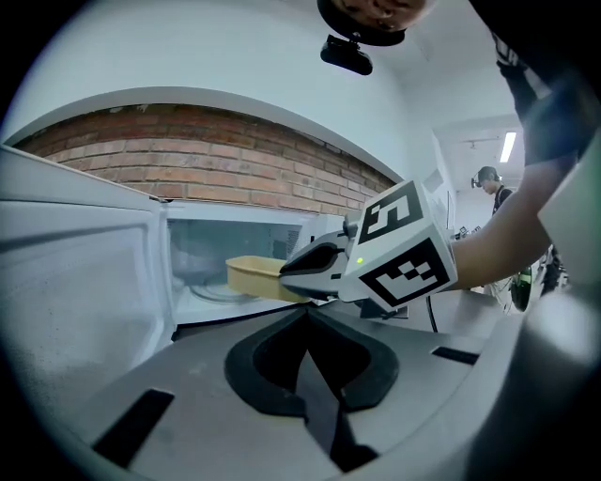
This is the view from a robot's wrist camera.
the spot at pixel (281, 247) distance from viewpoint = 17 in
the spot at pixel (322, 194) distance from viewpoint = 28 in
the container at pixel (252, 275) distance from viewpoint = 8 in
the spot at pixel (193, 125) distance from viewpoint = 14 in
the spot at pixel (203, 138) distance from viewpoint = 16 in
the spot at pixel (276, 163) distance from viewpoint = 22 in
